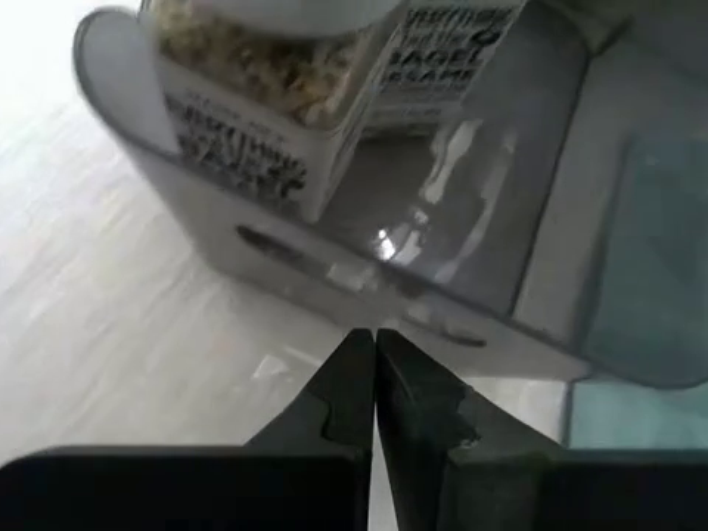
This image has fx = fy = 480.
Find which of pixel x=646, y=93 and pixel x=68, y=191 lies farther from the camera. Pixel x=646, y=93.
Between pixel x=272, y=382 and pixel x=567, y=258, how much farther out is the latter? 1.3 inches.
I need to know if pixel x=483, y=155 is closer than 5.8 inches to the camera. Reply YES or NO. NO.
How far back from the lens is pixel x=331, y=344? 6.3 inches.
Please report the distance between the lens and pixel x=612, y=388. 6.6 inches.
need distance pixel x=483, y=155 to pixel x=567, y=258 2.0 inches.
